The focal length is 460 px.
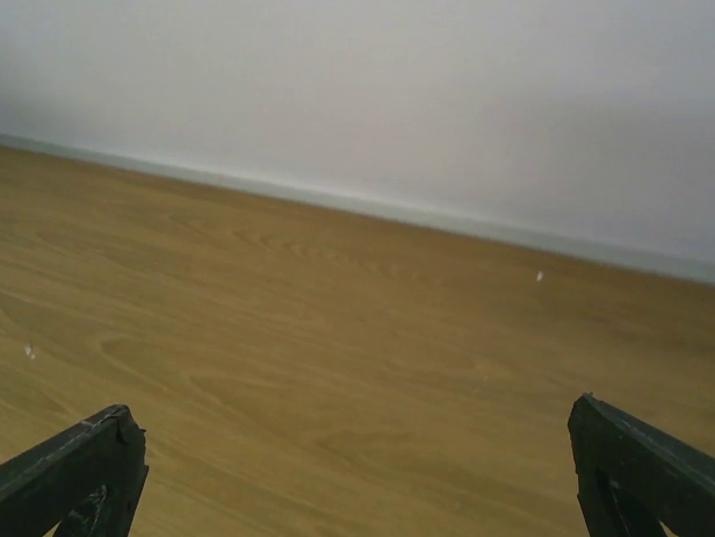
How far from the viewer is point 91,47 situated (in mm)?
500

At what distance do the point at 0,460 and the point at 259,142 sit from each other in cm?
39.7

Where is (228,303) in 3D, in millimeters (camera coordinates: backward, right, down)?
(-457, -130, 36)

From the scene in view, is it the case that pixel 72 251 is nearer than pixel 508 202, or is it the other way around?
pixel 508 202

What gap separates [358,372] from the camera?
0.40 metres

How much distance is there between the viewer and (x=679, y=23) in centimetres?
29.1

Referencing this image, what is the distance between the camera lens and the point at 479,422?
35.7 centimetres

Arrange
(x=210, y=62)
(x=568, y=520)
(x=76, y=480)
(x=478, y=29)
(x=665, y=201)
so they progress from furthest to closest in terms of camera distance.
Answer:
1. (x=210, y=62)
2. (x=665, y=201)
3. (x=478, y=29)
4. (x=568, y=520)
5. (x=76, y=480)

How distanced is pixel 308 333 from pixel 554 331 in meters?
0.22

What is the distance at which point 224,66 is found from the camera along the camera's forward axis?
0.46 metres

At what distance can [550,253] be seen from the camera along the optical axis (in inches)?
17.38

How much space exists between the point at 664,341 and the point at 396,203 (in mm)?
291

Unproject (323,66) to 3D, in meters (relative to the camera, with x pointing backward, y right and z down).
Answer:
(-0.413, -0.031, -0.183)

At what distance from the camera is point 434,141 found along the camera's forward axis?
1.431 feet

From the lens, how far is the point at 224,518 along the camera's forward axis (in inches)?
13.35

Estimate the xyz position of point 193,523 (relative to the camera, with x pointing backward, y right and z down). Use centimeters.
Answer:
(-34.0, -12.5, 19.4)

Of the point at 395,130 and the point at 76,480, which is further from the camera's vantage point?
the point at 395,130

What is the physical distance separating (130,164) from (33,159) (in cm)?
16.2

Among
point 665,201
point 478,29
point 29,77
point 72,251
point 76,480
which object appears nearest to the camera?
point 76,480

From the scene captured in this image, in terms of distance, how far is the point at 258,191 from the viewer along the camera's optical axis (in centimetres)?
56.5

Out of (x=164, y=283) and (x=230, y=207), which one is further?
(x=230, y=207)

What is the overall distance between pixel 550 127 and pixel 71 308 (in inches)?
19.95

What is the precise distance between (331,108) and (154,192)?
0.891ft
